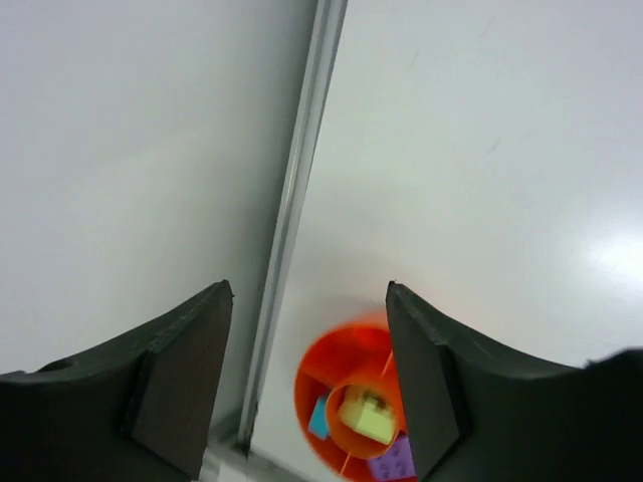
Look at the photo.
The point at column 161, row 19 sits 37 cm from the camera.
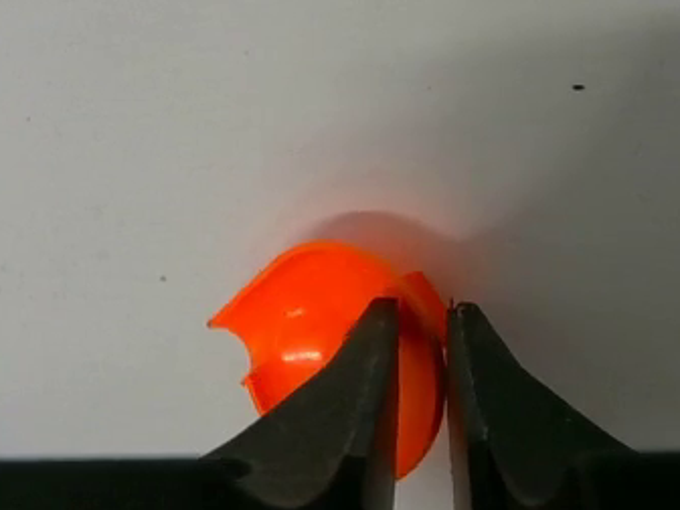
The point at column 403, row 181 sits 15 cm from the camera.
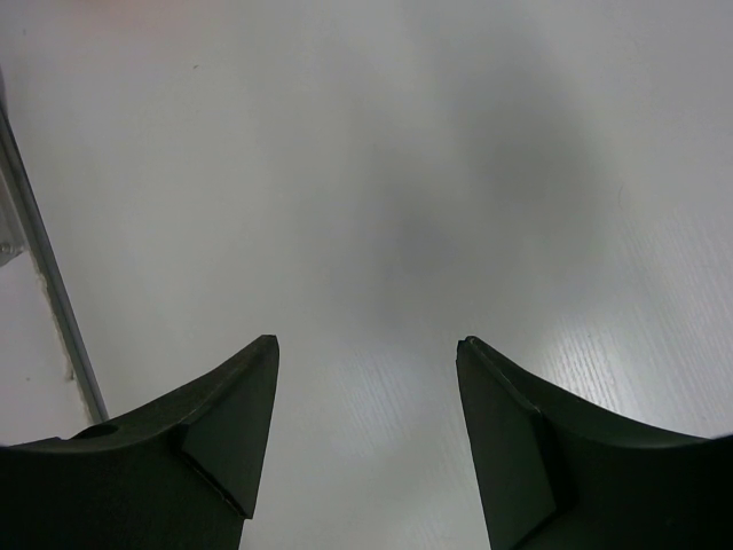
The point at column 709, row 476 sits 4 cm from the camera.
